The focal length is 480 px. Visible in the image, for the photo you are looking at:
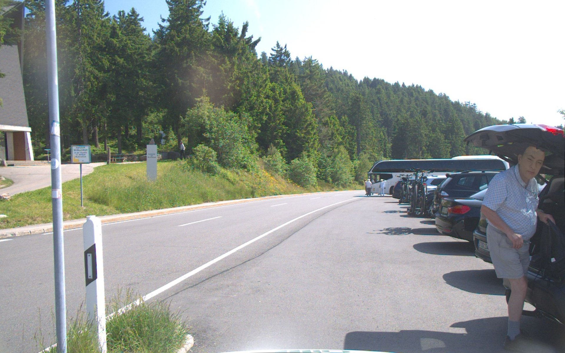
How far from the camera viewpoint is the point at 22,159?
136 feet

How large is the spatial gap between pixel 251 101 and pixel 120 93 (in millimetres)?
17599

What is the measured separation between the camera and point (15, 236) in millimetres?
13746

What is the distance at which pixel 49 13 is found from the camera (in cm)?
318

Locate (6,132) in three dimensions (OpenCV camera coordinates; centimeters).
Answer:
(-2399, -337, 4070)

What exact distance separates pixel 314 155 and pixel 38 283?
67.3 m

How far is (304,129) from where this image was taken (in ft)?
247

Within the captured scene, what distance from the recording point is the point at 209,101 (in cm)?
4864

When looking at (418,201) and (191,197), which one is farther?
(191,197)

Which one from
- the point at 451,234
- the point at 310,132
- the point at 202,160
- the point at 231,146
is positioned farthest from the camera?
the point at 310,132

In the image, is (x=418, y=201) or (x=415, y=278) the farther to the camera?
(x=418, y=201)

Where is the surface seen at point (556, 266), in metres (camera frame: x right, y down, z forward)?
(2.34, 0.77, 4.12)

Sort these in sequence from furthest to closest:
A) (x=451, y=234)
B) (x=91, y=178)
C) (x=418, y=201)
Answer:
(x=91, y=178) → (x=418, y=201) → (x=451, y=234)

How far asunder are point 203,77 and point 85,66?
14717 millimetres

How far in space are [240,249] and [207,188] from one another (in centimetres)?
2690

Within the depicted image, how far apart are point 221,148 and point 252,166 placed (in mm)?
8280

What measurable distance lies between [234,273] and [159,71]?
185 feet

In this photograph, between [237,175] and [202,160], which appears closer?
[202,160]

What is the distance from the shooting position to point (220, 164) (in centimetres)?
4742

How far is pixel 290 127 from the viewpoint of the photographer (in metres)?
74.3

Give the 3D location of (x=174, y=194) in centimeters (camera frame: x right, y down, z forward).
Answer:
(-706, 127, 2985)

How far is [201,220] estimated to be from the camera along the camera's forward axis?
1751 centimetres

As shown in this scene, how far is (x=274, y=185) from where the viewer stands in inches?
2158
